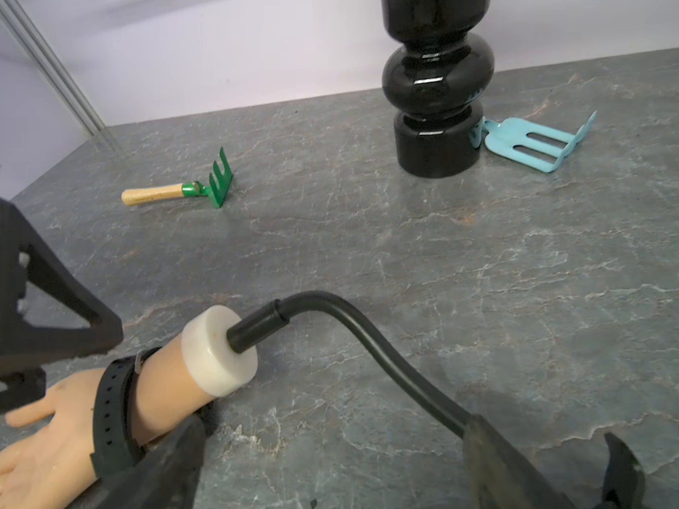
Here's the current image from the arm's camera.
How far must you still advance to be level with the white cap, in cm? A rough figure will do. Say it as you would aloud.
eight centimetres
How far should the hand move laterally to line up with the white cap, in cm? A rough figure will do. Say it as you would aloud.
six centimetres to the left
